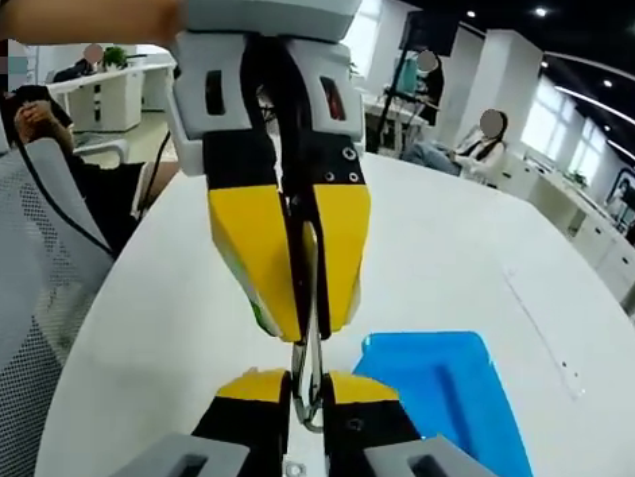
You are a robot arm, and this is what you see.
The spot at pixel (437, 325) sits 30 cm from the camera.
Looking through the camera, the spot at pixel (425, 395) is about 22 cm away.
A straight line from the spot at pixel (320, 73) to the spot at pixel (425, 395) would be 26 cm long.
